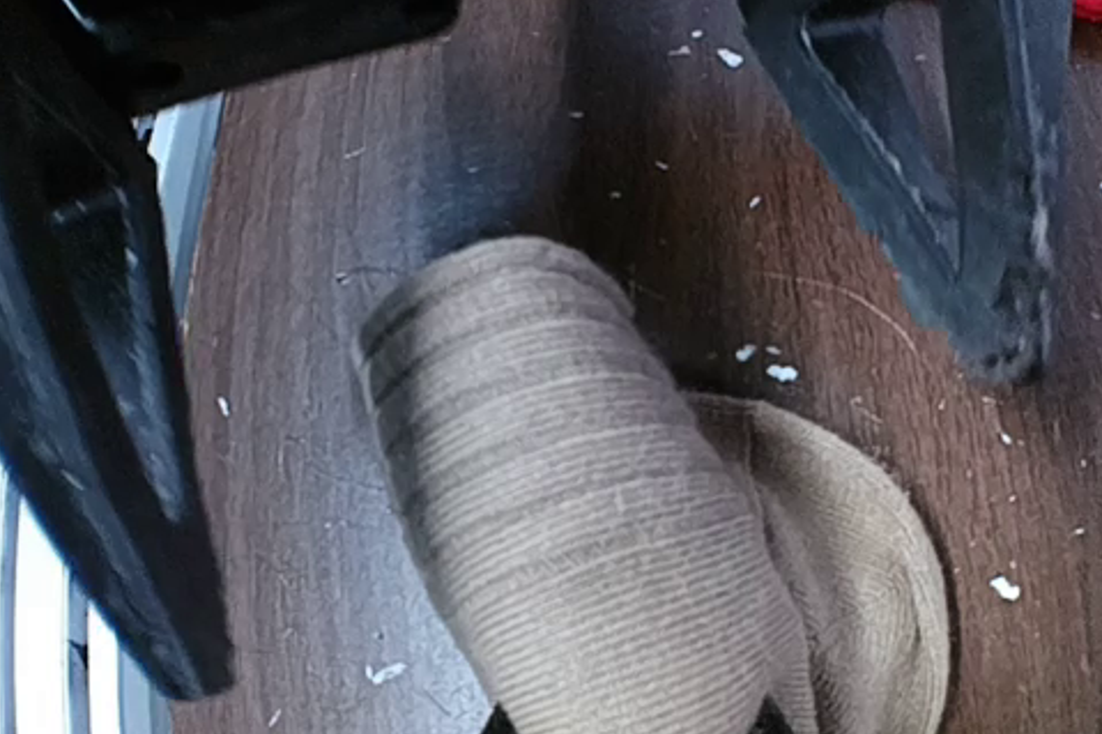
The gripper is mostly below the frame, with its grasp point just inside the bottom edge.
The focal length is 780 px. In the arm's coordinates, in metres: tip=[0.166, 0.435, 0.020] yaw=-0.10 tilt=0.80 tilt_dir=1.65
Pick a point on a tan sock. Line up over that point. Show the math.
Tan sock: pixel (649, 560)
Spot straight below the gripper: (638, 726)
Error right in the picture ≈ 0.007 m
Error up in the picture ≈ 0.021 m
Picture right, in the arm's axes = (cos(yaw), sin(yaw)) = (cos(-0.10), sin(-0.10)) = (0.995, -0.100)
Picture up, in the arm's axes = (-sin(yaw), cos(yaw)) = (0.100, 0.995)
Move = error right * picture right + error up * picture up = 0.007 * (0.995, -0.100) + 0.021 * (0.100, 0.995) = (0.009, 0.020) m
New position = tip + move = (0.166, 0.435) + (0.009, 0.020) = (0.175, 0.455) m
Distance to move = sqrt(0.009^2 + 0.020^2) = 0.022 m
Lined up before moving (within 0.02 m)? 0.022 >= 0.02, so no
